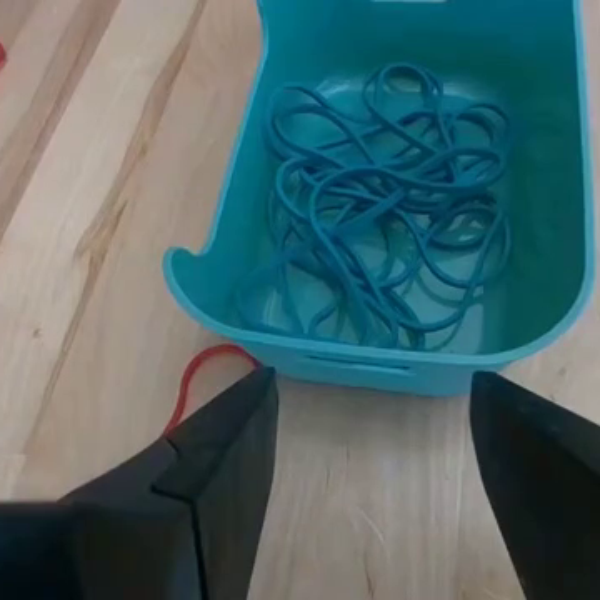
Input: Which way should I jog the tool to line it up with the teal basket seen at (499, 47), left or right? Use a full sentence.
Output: Relative to the gripper, the teal basket seen at (499, 47) is on the right.
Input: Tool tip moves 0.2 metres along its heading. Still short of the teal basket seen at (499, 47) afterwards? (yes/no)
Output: No.
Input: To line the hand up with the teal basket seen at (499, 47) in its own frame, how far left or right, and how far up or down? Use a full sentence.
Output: The in-plane displacement from the gripper axis to the teal basket seen at (499, 47) amounts to 0.055 metres right and 0.075 metres up.
